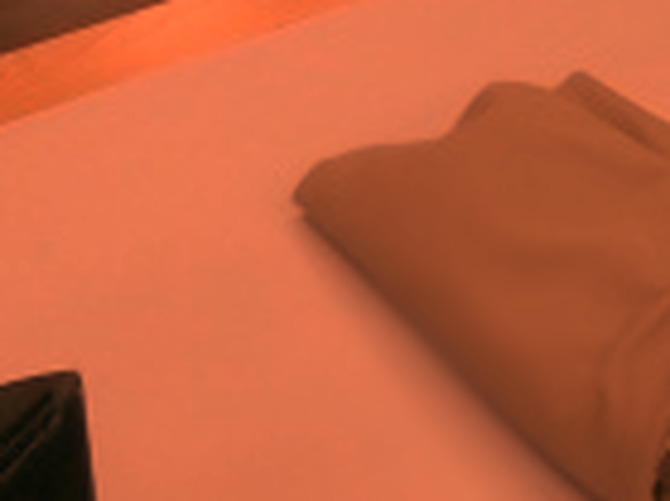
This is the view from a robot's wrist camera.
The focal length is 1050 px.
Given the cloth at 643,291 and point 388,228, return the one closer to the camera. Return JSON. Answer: {"value": "cloth at 643,291"}
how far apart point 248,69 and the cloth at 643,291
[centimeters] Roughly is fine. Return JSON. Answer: {"value_cm": 24}
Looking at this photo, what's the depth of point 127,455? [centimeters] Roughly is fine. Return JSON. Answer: {"value_cm": 30}
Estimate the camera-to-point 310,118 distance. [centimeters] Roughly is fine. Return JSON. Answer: {"value_cm": 43}
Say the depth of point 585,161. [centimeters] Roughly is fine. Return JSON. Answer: {"value_cm": 34}
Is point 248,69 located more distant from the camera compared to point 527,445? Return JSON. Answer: {"value": true}
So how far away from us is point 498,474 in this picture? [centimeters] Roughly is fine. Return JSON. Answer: {"value_cm": 28}
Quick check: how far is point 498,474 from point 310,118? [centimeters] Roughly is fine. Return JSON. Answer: {"value_cm": 19}
